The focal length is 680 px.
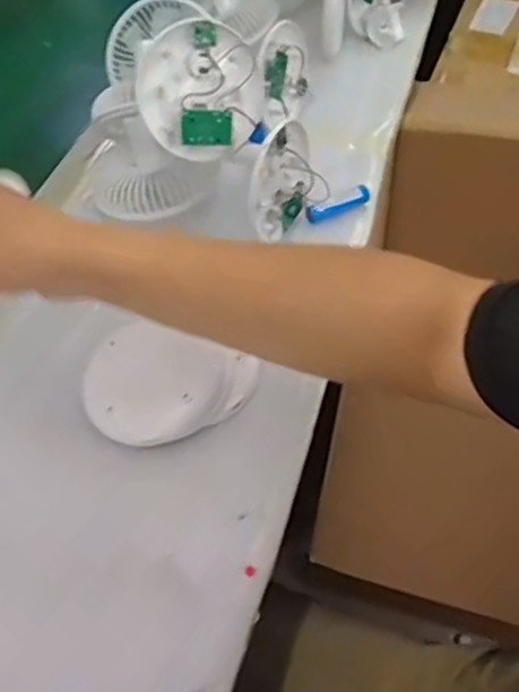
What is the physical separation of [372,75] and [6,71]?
2.065ft

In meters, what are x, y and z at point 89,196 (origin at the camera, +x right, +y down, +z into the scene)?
(-0.174, -0.153, 0.697)

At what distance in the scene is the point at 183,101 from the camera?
0.571 meters

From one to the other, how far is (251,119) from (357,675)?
0.474 metres

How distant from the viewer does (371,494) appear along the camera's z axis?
0.634 m

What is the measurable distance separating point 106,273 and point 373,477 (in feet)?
1.127

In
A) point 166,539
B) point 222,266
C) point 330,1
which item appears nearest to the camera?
point 222,266

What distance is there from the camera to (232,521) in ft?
1.577

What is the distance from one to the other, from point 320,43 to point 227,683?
716 mm

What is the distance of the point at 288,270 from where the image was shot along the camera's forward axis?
0.411 metres

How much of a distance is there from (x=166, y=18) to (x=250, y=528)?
1.886 ft

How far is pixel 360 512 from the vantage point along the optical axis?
0.632m

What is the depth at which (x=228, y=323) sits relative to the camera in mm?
423

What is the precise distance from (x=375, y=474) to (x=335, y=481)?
38 mm

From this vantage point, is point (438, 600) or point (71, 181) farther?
point (71, 181)

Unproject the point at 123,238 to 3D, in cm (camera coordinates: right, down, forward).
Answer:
(-8.2, -6.5, 40.9)

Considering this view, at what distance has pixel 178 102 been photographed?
0.564 m

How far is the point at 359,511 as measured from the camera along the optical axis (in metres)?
0.632

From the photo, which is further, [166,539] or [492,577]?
[492,577]

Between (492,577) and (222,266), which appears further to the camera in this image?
(492,577)

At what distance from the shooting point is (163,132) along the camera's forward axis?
1.881 ft

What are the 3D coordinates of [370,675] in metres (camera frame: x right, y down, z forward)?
(0.088, 0.264, 0.547)

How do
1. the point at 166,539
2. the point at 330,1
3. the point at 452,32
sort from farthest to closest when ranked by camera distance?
the point at 452,32 → the point at 330,1 → the point at 166,539
